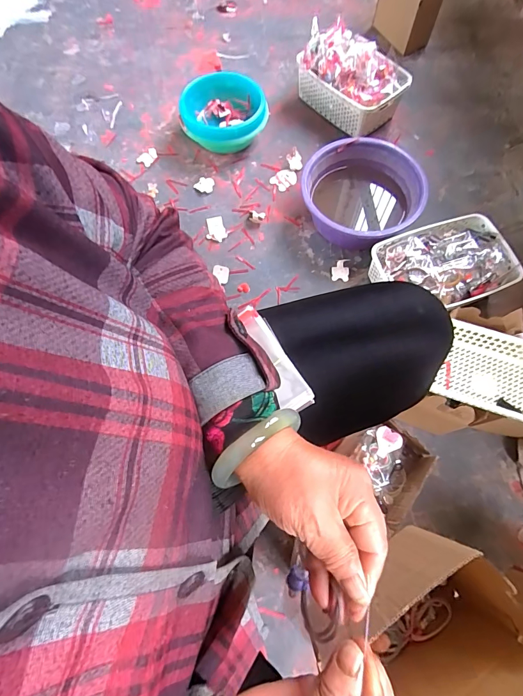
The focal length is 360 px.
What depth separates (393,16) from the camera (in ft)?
3.569

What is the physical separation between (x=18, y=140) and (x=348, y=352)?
13.41 inches

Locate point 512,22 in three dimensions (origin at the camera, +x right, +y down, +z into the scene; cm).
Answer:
(82.9, -107.6, 118.2)

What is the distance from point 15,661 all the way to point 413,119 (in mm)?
1303

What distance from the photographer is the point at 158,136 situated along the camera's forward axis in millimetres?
1092

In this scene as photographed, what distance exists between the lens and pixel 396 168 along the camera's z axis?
0.906 m

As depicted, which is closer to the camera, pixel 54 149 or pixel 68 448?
pixel 68 448

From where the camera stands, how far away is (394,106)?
3.284 ft

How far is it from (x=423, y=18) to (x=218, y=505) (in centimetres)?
146.6

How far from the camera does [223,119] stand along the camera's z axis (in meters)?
1.021

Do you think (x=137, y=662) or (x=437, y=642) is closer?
(x=137, y=662)

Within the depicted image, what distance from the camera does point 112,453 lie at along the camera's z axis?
0.550 feet

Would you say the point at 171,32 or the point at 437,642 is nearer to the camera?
the point at 437,642

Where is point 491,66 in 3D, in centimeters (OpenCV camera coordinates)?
(71.4, -87.7, 111.1)

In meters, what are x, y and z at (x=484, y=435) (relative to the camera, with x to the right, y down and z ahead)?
(0.462, 0.182, 0.741)

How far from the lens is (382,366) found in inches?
16.05

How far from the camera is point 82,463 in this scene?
156mm

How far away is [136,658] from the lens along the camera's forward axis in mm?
170

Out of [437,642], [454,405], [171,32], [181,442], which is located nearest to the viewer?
[181,442]

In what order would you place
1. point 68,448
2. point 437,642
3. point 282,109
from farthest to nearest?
point 282,109, point 437,642, point 68,448

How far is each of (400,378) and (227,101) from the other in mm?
979

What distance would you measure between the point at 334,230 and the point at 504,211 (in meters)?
0.506

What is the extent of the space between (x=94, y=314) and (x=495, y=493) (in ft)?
2.716
